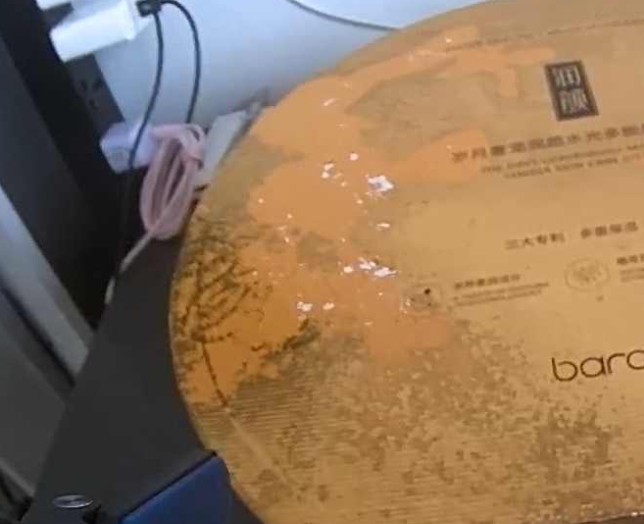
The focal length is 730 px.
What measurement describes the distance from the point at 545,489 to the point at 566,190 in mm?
127

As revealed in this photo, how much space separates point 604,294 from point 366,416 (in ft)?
0.29

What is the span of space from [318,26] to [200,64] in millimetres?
111

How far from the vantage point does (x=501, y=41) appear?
36.4 centimetres

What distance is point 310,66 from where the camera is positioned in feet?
2.02

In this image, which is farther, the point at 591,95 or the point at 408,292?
the point at 591,95

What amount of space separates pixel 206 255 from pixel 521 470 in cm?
16.9

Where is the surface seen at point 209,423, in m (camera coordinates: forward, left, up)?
(0.252, 0.041, -0.056)

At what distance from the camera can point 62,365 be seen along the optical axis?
601 mm

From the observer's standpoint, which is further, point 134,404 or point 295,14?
point 295,14

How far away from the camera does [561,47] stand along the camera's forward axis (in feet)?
1.13

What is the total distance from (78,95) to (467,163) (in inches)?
13.94

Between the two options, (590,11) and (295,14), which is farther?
(295,14)

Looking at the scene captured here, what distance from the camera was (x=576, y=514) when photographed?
185mm

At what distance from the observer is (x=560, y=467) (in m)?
0.20

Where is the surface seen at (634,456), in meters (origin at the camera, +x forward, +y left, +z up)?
(0.190, -0.088, -0.056)

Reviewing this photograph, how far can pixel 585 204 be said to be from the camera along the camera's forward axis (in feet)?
0.87

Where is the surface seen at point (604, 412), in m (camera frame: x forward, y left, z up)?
(0.203, -0.083, -0.045)

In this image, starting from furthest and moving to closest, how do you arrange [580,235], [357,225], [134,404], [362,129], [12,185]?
[12,185] > [134,404] > [362,129] > [357,225] > [580,235]

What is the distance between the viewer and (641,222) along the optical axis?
0.25m

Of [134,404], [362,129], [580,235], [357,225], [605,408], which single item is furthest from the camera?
[134,404]

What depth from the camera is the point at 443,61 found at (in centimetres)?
36.5

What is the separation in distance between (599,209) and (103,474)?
0.29m
